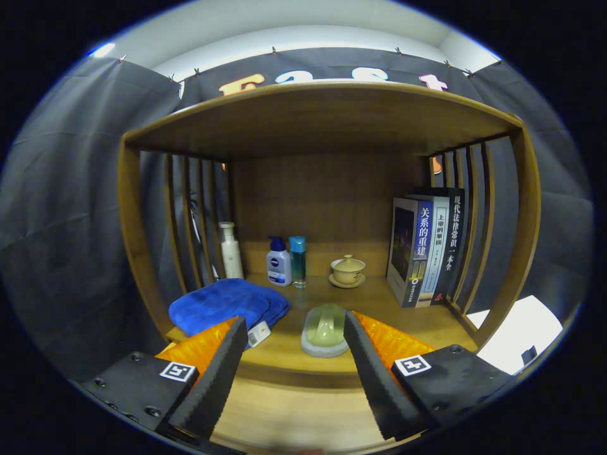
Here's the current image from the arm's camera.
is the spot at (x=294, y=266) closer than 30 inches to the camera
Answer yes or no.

Yes.

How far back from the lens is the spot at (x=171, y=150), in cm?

Roughly 30.5 centimeters from the viewpoint.

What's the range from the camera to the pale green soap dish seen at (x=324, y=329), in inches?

10.4 inches.

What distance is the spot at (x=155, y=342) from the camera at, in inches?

Looks like 28.3 inches.

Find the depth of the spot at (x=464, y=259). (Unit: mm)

Depth: 295 millimeters.

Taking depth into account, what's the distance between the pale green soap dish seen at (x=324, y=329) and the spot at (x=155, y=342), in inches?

Roughly 42.7 inches in a straight line.

